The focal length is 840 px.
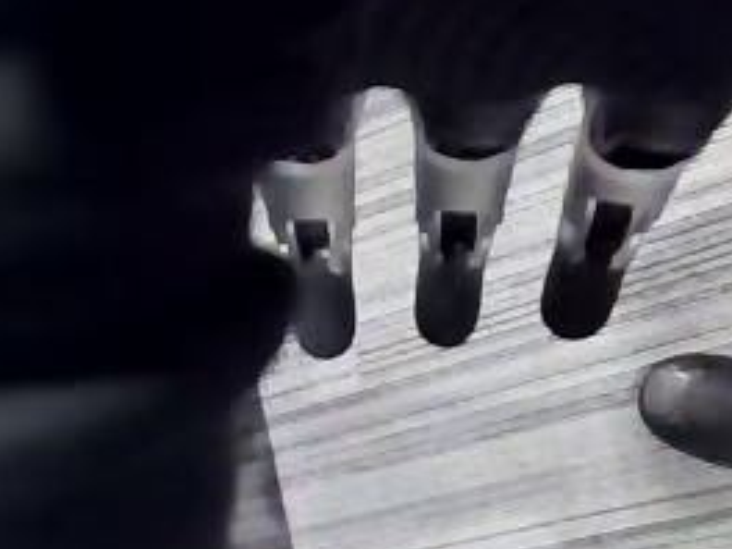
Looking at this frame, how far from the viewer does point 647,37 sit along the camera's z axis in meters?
0.08

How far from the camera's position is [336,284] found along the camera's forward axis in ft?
0.55

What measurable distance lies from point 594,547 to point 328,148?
0.47m

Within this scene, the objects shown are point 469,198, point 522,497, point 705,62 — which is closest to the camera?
point 705,62

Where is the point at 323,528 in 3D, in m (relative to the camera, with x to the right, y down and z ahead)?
(-0.033, 0.191, 0.613)

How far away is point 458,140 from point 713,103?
0.104 ft

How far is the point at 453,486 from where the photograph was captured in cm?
57.6

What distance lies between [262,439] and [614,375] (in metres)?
0.27

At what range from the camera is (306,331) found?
174 mm

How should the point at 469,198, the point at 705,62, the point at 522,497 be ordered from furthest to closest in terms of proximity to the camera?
the point at 522,497 > the point at 469,198 > the point at 705,62

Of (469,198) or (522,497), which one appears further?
(522,497)

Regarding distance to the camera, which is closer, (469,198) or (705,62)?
(705,62)

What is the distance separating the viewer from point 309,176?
0.470 feet

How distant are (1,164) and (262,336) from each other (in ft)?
0.08

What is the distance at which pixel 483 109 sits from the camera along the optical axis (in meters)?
0.10

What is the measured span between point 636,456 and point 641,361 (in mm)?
62

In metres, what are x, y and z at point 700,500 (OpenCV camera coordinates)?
(0.215, 0.143, 0.511)

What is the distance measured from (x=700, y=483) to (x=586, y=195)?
441 millimetres

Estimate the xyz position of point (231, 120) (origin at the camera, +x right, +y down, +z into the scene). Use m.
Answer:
(-0.010, -0.011, 0.066)

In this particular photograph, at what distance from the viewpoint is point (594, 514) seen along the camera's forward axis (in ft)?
1.75

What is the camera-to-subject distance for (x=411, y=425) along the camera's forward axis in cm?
59.5

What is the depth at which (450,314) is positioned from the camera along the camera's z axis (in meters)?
0.17
